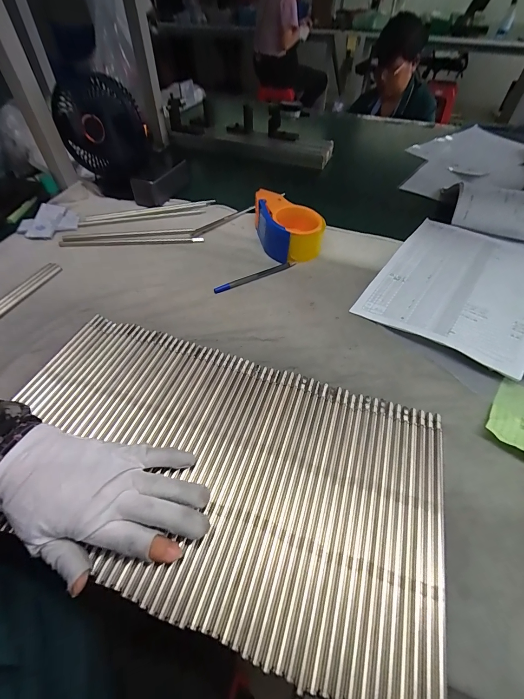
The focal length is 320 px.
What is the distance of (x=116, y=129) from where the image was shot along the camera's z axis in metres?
0.65

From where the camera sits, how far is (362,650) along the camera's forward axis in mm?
220

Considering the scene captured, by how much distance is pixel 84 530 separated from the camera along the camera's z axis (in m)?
0.23

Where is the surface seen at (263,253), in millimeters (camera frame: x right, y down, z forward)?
(3, -161, 537)

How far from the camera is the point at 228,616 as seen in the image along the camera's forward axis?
229mm

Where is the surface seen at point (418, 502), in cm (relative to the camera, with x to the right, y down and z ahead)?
(13.8, 13.5, 28.2)

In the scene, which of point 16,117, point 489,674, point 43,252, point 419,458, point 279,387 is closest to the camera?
point 489,674

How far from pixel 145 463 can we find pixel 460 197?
2.106ft

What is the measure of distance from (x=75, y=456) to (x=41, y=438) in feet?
0.10

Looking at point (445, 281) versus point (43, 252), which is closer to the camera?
point (445, 281)

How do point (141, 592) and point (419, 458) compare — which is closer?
point (141, 592)

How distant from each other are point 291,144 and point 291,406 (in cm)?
76.2

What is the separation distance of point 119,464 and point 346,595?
0.20 meters

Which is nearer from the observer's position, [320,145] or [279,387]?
[279,387]

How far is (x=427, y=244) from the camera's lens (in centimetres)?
54.1

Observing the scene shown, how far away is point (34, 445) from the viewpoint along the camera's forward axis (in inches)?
9.90

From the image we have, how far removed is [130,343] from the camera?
39.9cm

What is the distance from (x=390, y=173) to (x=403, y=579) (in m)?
1.48

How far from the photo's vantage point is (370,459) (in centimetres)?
30.7

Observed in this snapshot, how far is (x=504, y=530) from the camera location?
27.1cm

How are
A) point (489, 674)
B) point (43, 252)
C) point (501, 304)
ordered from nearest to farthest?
point (489, 674) → point (501, 304) → point (43, 252)

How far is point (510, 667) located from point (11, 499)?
36.9 centimetres

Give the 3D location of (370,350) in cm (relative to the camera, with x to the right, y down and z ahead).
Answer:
(13.5, 0.1, 40.0)
